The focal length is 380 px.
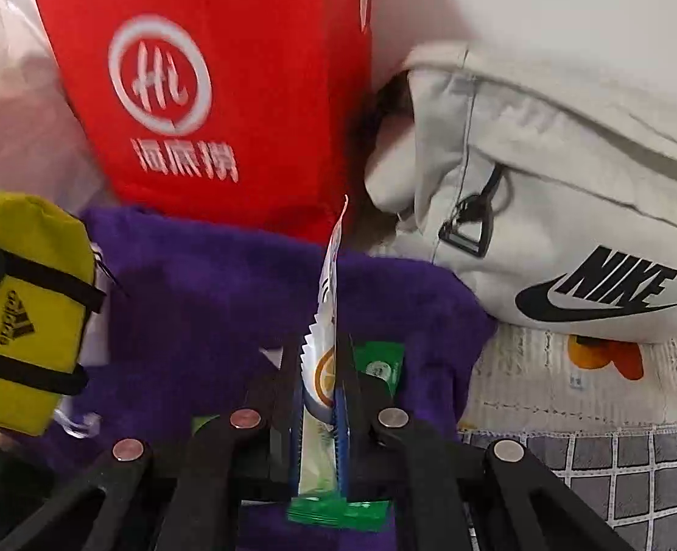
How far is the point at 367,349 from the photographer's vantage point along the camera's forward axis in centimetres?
24.9

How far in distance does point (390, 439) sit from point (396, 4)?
28.9cm

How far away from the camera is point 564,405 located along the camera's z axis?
22.3 centimetres

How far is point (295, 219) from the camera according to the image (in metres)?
0.27

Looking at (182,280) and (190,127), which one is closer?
(190,127)

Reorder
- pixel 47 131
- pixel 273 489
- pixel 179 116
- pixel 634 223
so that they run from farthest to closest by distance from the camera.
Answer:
pixel 47 131, pixel 179 116, pixel 634 223, pixel 273 489

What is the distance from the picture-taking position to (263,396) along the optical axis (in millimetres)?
90

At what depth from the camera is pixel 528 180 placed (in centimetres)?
19.0

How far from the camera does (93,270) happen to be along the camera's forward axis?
0.15 m

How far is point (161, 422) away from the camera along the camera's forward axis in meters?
0.21

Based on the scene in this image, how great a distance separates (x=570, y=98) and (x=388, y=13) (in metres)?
0.16

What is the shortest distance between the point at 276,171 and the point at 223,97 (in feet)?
0.20

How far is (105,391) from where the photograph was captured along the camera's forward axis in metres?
0.22

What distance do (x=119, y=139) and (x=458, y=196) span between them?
10.09 inches

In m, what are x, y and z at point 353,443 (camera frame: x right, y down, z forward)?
(0.004, 0.037, 0.078)

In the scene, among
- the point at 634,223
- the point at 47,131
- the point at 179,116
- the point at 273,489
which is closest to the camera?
the point at 273,489

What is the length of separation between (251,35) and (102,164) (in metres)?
0.20

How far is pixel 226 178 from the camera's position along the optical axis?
0.25 m

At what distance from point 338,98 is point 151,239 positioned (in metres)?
0.19

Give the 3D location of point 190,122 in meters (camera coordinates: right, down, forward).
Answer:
(-0.097, -0.100, 0.219)

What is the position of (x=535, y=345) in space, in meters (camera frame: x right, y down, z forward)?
(0.150, 0.055, 0.255)

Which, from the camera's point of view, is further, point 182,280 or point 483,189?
point 182,280

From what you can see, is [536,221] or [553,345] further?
[553,345]
